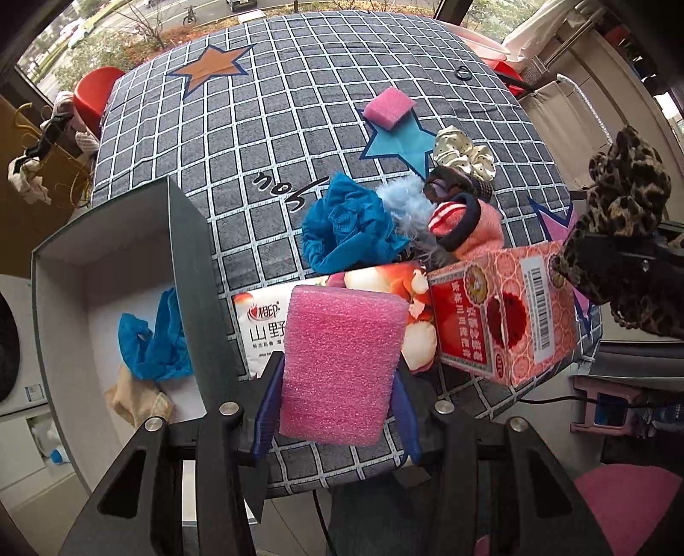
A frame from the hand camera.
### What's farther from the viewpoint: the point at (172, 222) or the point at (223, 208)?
point at (223, 208)

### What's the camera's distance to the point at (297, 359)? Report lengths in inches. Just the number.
3.9

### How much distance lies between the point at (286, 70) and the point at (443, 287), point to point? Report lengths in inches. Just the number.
14.6

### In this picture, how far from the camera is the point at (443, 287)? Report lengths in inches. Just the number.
7.0

